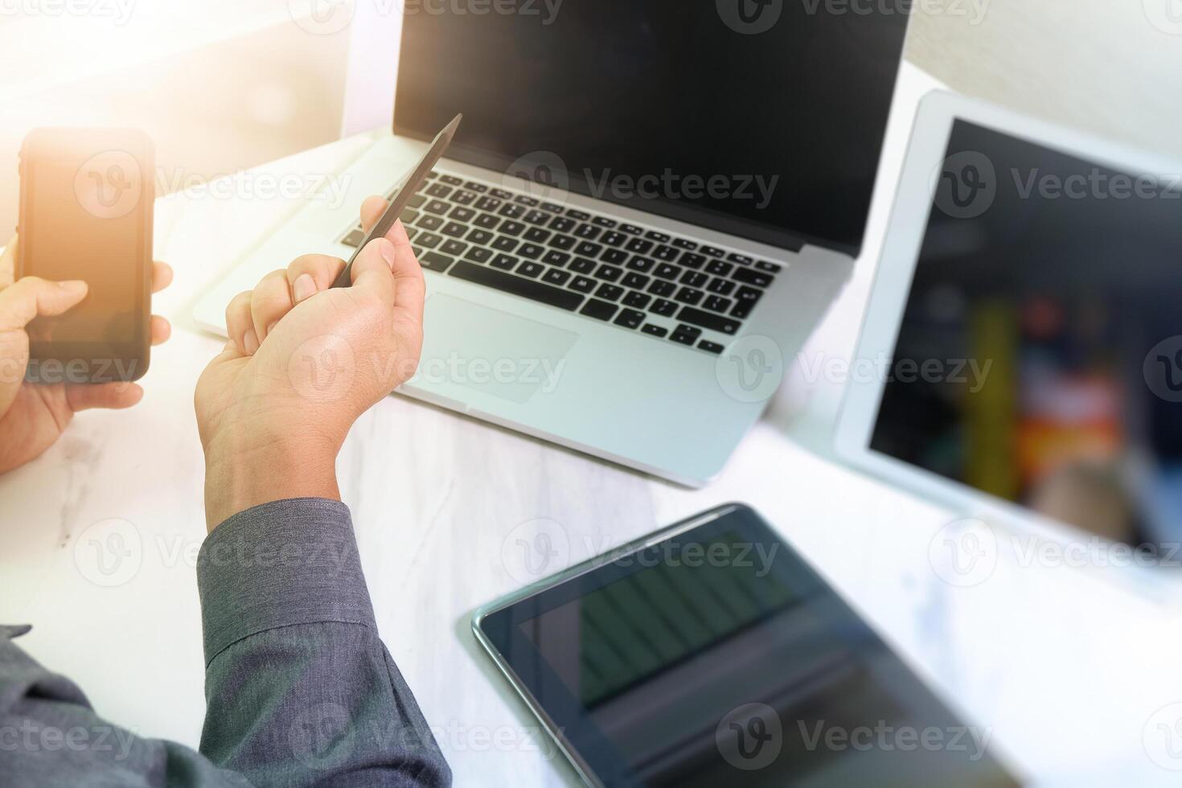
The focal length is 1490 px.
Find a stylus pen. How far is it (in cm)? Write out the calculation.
Pixel: (404, 195)
Endpoints: (337, 286), (462, 115)
Apparent size = √((462 - 337)² + (286 - 115)²) = 212 px
Physical size ≈ 11.1 cm
Depth = focal length · physical size / apparent size = 1490 · 11.1 / 212 = 78.0 cm
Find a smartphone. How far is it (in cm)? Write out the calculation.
Pixel: (91, 249)
Endpoints: (84, 129), (93, 382)
Apparent size = √((93 - 84)² + (382 - 129)²) = 253 px
Physical size ≈ 14.2 cm
Depth = focal length · physical size / apparent size = 1490 · 14.2 / 253 = 83.6 cm
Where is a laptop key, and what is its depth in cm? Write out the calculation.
Pixel: (517, 286)
Endpoints: (452, 267), (581, 302)
Apparent size = √((581 - 452)² + (302 - 267)²) = 134 px
Physical size ≈ 8.3 cm
Depth = focal length · physical size / apparent size = 1490 · 8.3 / 134 = 92.3 cm
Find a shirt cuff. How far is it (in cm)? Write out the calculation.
Pixel: (281, 572)
Endpoints: (203, 598), (356, 546)
Apparent size = √((356 - 203)² + (598 - 546)²) = 162 px
Physical size ≈ 7.6 cm
Depth = focal length · physical size / apparent size = 1490 · 7.6 / 162 = 69.9 cm
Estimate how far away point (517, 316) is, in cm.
90.2
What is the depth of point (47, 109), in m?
1.080
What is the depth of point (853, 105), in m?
0.915
